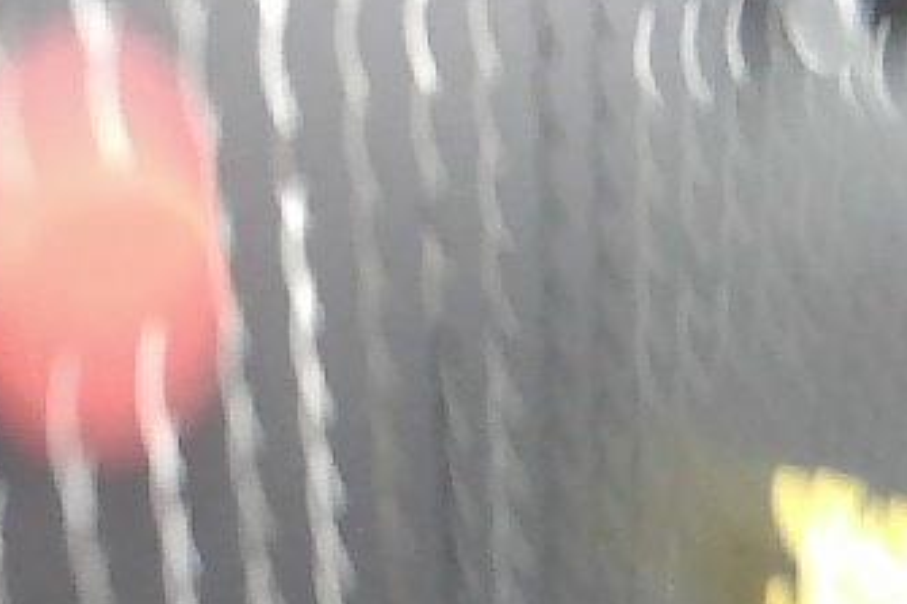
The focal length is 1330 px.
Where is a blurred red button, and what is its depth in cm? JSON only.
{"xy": [82, 245], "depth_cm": 17.7}
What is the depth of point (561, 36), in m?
0.255
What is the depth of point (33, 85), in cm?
18.6
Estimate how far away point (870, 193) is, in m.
0.349
